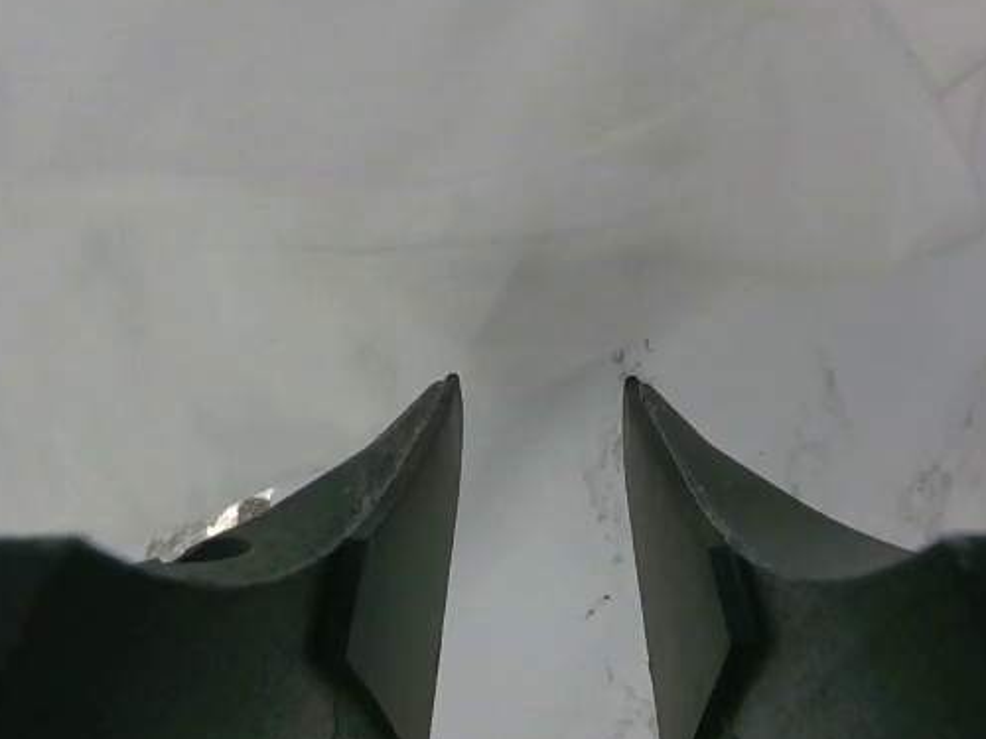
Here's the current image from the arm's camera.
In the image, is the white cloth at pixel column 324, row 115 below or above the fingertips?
above
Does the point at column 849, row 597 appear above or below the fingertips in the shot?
below
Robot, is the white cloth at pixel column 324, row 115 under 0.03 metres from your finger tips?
no
